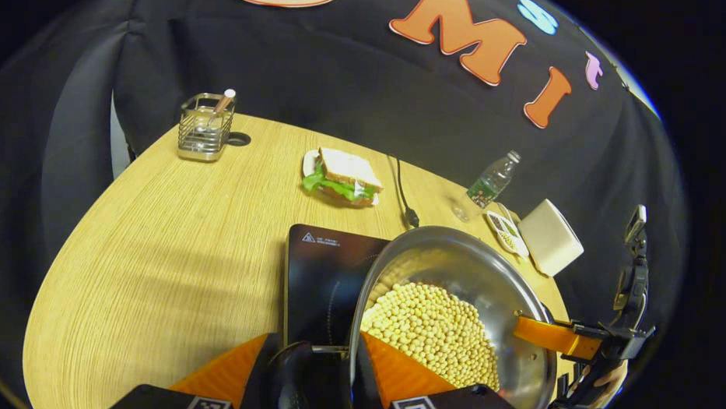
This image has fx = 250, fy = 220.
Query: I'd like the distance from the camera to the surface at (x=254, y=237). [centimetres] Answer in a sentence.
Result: Looking through the camera, the surface at (x=254, y=237) is about 24.8cm away.
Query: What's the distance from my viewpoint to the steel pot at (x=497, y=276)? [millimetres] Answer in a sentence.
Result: Looking through the camera, the steel pot at (x=497, y=276) is about 249mm away.
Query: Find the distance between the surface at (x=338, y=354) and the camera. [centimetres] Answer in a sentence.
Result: The z-distance from the camera to the surface at (x=338, y=354) is 10.6cm.
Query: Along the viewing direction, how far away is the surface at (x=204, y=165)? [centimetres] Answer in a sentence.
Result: The distance between the lens and the surface at (x=204, y=165) is 30.3cm.
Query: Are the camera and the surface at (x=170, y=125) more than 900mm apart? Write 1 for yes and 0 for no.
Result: 0
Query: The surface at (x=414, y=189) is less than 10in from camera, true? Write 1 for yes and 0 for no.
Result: 0
